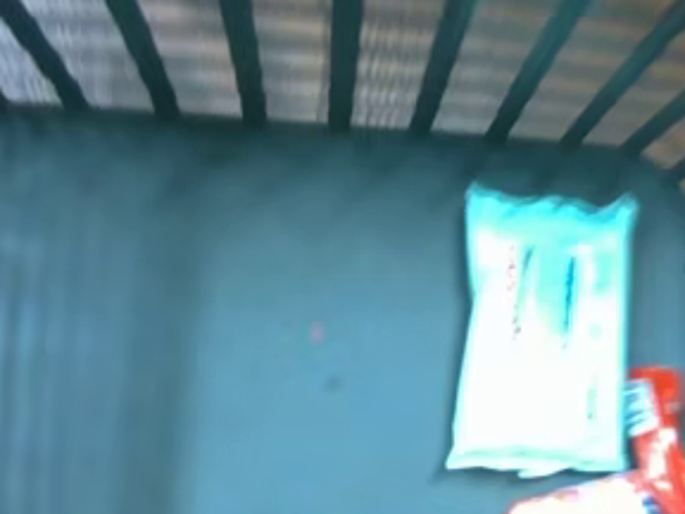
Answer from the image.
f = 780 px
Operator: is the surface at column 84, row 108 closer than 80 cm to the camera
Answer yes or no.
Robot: yes
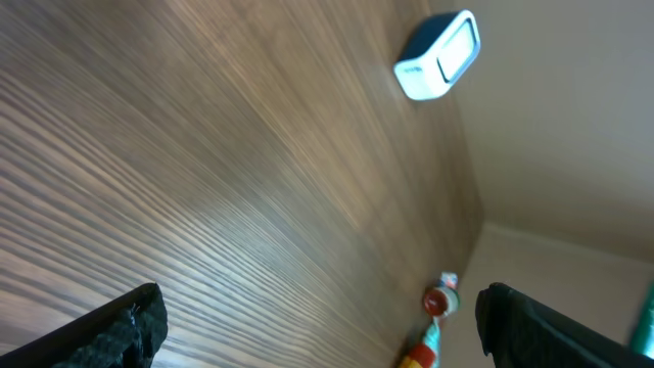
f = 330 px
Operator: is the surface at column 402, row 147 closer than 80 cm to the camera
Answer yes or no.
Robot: yes
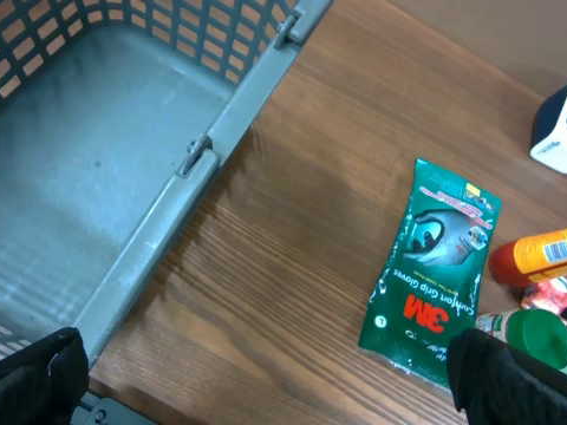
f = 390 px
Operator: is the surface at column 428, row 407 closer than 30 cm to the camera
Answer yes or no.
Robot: no
